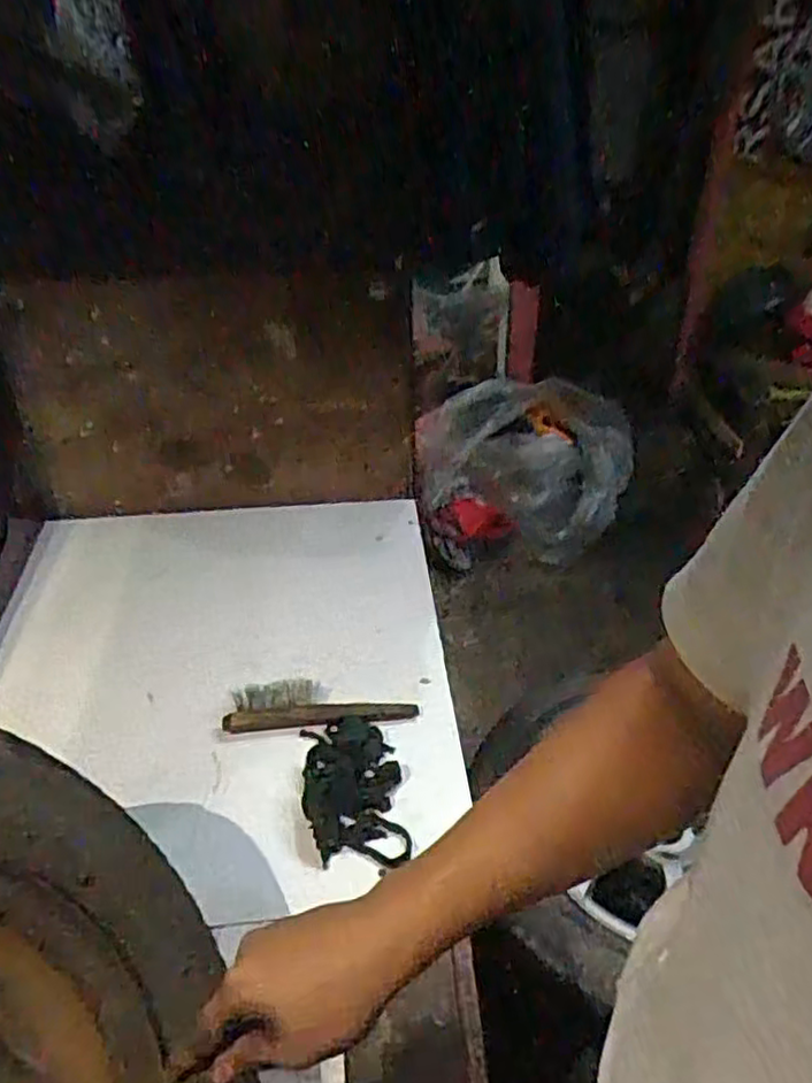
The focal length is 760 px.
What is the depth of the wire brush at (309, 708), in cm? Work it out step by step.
Edges: (220, 722), (419, 707)
True size parallel to the image plane ≈ 22.2 cm
Size in the image = √((419 − 220)² + (722 − 707)²) = 200 px
Distance from the camera = focal length × true size / size in the image = 760 × 22.2 / 200 = 84.4 cm
